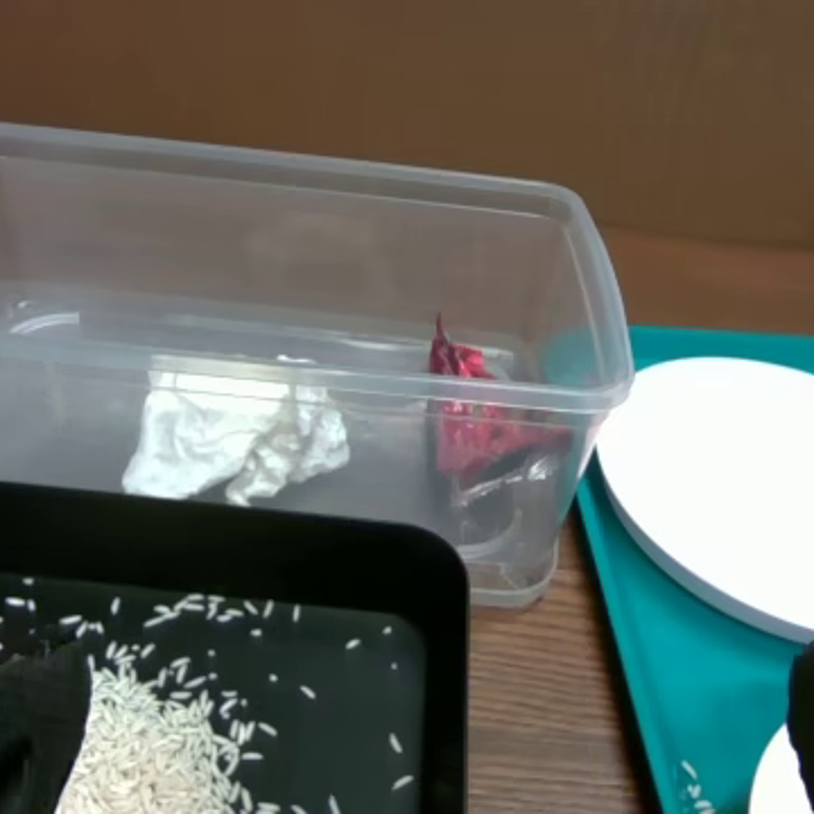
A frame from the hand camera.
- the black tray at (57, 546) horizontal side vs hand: left
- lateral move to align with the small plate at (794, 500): 169 millimetres to the right
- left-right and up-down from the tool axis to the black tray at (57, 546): 142 millimetres to the left, then 91 millimetres down
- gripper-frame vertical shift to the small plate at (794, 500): 123 millimetres down
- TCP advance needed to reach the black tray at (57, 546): 148 millimetres
